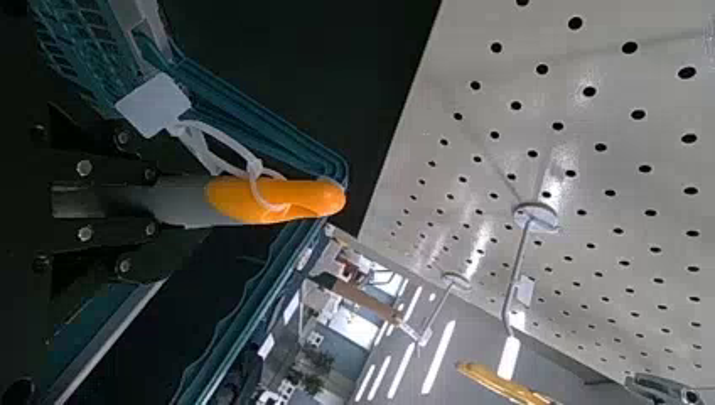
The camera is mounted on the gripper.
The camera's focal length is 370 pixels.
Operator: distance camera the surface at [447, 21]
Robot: The surface at [447, 21] sits about 21.3 cm away.
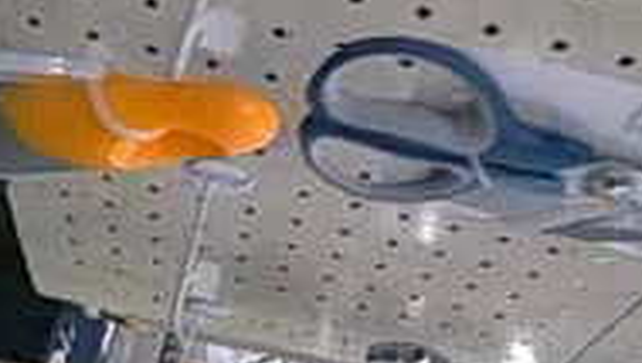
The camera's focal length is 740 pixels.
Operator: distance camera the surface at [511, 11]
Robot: The surface at [511, 11] sits about 29.4 cm away.
